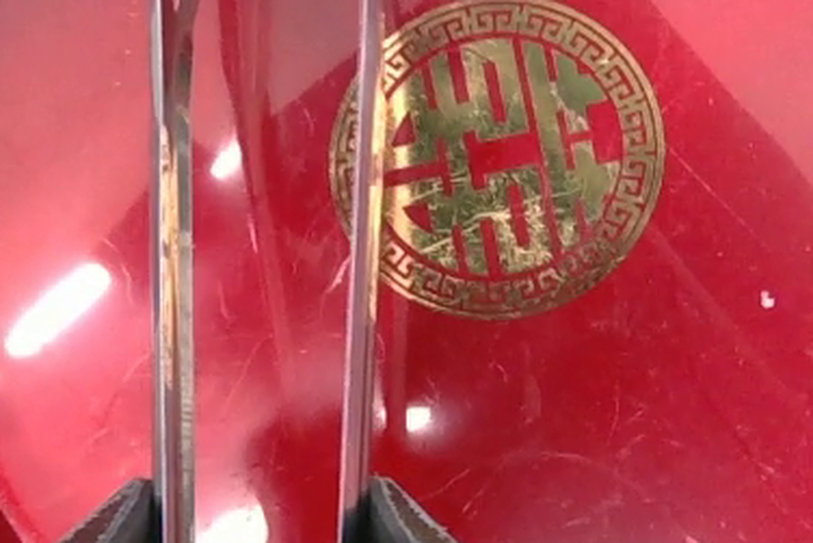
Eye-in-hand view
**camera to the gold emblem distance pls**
18.1 cm

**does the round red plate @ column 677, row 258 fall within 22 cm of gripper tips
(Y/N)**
Y

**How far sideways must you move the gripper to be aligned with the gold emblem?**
Right 5.6 cm

